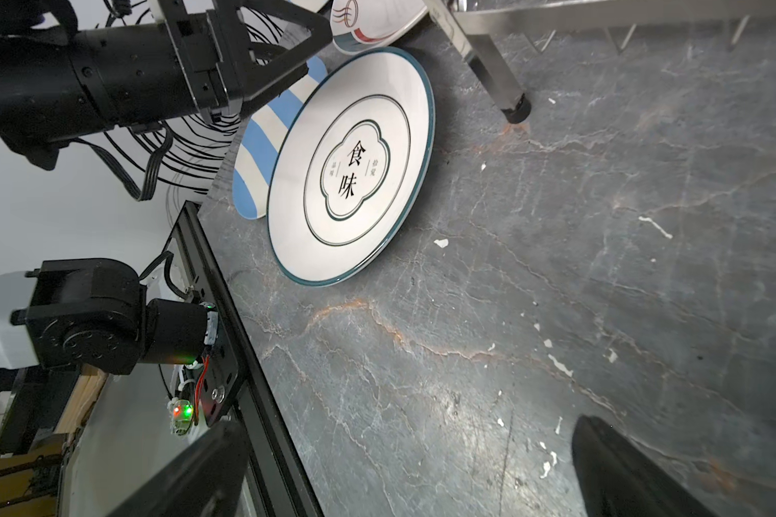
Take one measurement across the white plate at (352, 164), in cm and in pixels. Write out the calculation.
Actual span ≈ 19.6 cm
Opposite edges: (299, 282), (402, 51)
Span in the image = sqrt((402 - 299)^2 + (282 - 51)^2) = 253 px
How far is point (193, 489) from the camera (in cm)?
7.2
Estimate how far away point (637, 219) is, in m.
0.160
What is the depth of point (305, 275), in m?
0.281
